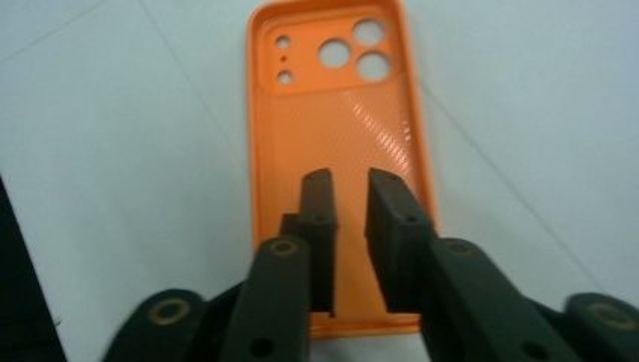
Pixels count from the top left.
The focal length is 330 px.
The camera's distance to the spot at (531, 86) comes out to 0.151 m.
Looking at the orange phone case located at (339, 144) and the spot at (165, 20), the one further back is the spot at (165, 20).
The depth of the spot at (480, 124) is 0.149 m.
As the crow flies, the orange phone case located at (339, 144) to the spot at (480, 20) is 0.095 m.
